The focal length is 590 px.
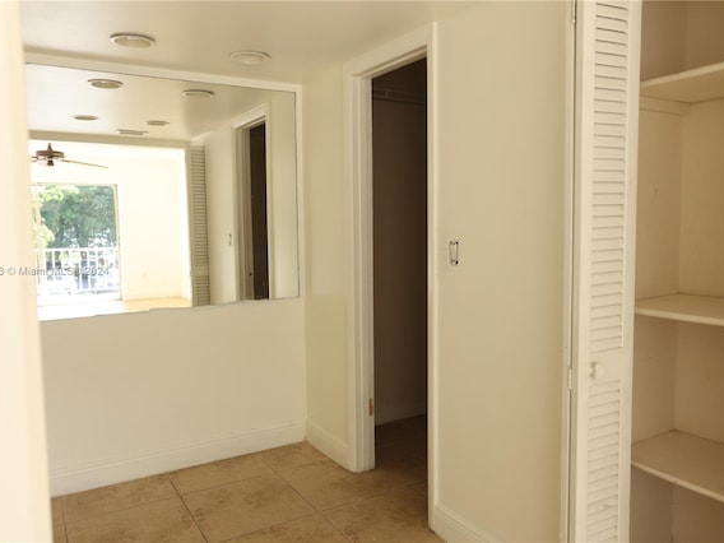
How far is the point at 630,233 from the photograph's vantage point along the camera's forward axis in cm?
170

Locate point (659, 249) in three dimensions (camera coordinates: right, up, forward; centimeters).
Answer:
(106, 8, 213)

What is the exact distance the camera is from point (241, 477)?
129 inches

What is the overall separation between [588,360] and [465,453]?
3.28 ft

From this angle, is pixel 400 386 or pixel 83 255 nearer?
pixel 83 255

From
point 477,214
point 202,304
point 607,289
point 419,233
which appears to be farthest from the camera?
point 419,233

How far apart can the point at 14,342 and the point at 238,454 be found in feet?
11.2

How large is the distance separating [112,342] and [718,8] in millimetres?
3064

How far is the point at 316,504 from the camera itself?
2972mm

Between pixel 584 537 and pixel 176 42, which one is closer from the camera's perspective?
pixel 584 537

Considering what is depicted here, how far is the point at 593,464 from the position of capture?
170 cm

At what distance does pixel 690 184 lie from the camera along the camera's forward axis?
7.02 feet

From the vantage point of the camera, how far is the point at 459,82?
2399 millimetres

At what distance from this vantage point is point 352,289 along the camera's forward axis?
10.6 ft

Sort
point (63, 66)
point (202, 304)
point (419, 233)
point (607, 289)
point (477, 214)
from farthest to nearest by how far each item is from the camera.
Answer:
1. point (419, 233)
2. point (202, 304)
3. point (63, 66)
4. point (477, 214)
5. point (607, 289)

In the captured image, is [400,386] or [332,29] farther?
[400,386]

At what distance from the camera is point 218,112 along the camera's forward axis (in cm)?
339

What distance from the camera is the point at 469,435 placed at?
97.4 inches

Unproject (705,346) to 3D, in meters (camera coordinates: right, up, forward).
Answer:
(1.22, -0.26, 2.13)

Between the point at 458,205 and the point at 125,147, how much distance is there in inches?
72.6

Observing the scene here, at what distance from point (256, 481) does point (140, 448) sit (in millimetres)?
675

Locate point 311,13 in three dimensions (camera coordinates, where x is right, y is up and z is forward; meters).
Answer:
(-0.20, 1.02, 2.35)

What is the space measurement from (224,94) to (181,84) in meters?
0.26
